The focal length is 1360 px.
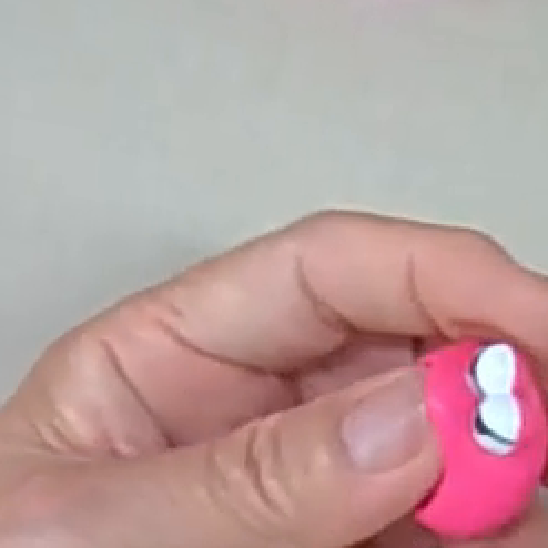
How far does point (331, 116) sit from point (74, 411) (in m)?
0.09

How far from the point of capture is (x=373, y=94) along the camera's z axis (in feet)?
0.87

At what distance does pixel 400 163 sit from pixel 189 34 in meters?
0.05

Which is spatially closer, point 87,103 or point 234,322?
point 234,322

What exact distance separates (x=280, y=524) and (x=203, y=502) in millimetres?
11

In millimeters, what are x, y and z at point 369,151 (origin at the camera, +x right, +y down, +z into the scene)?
(19, -24, 266)

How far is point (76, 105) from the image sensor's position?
0.26 meters

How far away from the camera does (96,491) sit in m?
0.18

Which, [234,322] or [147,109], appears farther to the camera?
[147,109]

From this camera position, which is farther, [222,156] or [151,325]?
[222,156]

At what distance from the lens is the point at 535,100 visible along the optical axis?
0.861 feet

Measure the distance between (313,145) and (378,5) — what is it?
2.9 centimetres

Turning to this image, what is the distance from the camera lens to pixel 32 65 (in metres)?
0.26

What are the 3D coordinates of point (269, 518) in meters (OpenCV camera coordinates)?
(-0.001, 0.033, 0.179)

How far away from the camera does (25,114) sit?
0.26 meters

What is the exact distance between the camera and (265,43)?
0.27 meters

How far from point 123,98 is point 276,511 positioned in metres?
0.11

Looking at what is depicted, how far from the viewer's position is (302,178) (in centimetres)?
26.6

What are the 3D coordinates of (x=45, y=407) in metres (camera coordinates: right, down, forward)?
(-0.034, 0.020, 0.205)

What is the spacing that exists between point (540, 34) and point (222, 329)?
0.331ft

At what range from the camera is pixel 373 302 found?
19.0 cm
